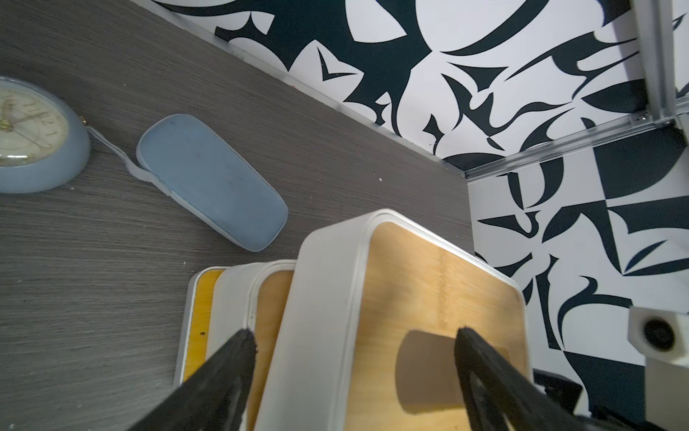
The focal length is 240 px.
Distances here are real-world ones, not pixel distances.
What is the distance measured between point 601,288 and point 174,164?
0.85 metres

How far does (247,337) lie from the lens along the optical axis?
96 millimetres

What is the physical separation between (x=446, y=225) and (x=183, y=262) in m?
0.60

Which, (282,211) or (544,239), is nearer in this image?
(282,211)

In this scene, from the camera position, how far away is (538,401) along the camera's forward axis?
0.06 meters

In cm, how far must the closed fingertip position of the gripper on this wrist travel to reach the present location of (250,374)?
4.4

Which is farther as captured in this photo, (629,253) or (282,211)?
(629,253)

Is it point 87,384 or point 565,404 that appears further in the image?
point 87,384

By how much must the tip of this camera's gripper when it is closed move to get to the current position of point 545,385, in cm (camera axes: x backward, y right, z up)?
(-10.9, 16.5, -9.1)

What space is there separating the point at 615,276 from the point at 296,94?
2.545 feet

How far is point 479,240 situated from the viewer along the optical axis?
784 mm

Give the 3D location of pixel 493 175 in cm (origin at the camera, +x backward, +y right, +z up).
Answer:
(-78.7, 46.6, 9.7)

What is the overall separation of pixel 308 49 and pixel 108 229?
1.158 ft

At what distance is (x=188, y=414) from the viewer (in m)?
0.06

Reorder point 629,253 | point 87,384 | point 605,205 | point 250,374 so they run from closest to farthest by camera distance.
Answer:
point 250,374 → point 87,384 → point 629,253 → point 605,205

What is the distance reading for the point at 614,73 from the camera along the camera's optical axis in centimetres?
45.1

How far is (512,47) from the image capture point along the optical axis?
16.04 inches

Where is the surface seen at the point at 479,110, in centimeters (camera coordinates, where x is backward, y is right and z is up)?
(-55.5, 29.5, 20.9)

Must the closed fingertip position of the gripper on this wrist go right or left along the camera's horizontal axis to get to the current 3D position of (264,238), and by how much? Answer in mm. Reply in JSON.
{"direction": "left", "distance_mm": 112}

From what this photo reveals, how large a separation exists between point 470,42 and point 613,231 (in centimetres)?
53.6

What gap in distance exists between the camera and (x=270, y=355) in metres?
0.13

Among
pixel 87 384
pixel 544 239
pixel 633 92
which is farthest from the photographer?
pixel 544 239

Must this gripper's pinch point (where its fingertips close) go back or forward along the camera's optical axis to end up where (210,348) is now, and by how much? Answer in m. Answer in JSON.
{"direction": "forward", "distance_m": 0.101}

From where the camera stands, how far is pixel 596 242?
573 mm

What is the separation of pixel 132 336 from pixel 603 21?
2.382 feet

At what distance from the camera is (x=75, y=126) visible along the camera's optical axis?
0.711 feet

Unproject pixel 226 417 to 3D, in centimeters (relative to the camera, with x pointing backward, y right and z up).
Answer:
(-8.1, -4.2, -6.6)
